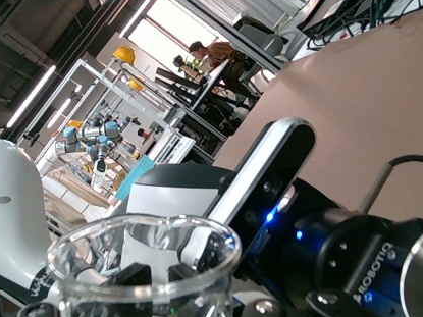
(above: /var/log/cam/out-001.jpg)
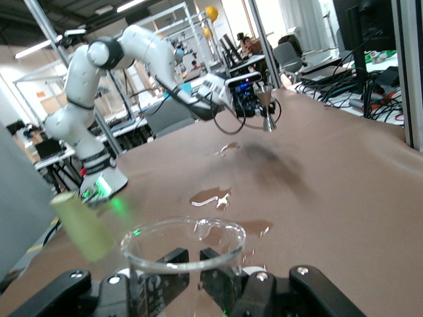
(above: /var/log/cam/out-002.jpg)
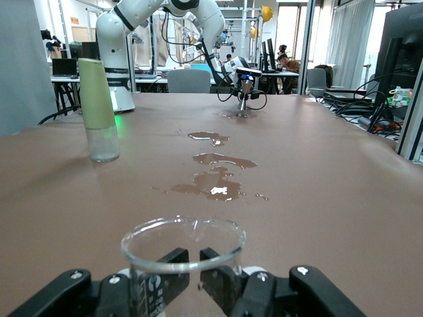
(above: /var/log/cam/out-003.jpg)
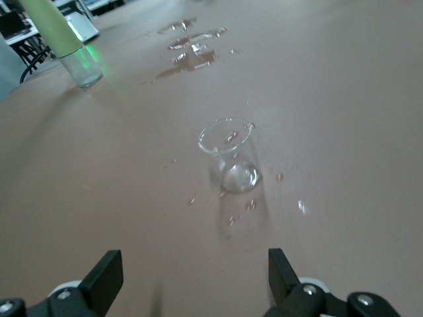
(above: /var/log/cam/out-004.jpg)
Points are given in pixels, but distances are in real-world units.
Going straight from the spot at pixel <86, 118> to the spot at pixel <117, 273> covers 0.450 metres.
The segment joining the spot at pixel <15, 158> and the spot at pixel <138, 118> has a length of 0.266 metres.
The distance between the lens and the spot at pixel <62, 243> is 0.292 metres.
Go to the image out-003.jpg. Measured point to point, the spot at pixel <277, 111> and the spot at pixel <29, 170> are 1.007 metres apart.
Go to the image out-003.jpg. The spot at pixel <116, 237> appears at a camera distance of 0.369 metres.
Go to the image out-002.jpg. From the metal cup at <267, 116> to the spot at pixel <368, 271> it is 0.479 metres.
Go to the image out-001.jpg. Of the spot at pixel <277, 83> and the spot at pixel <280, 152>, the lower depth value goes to the spot at pixel <280, 152>.
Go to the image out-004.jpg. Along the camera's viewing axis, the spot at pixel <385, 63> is 0.333 metres out.
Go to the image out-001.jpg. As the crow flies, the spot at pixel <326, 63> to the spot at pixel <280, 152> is 0.866 metres.
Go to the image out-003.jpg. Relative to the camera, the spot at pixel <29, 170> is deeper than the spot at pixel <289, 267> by 0.255 metres.
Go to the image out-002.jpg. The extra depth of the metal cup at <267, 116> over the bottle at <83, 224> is 0.228 metres.
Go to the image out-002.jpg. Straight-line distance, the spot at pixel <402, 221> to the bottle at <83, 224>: 0.606 metres.
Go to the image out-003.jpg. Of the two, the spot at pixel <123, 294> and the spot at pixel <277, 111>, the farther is the spot at pixel <277, 111>.
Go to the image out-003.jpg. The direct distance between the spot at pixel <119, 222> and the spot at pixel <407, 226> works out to 0.454 metres.
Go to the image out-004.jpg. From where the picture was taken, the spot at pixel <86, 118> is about 0.517 metres away.
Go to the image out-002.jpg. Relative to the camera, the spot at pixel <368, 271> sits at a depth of 0.389 metres.
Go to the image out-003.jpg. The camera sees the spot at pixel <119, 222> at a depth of 0.402 metres.
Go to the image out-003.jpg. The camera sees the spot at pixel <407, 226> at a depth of 0.399 metres.
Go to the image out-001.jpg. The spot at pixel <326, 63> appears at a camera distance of 0.998 metres.
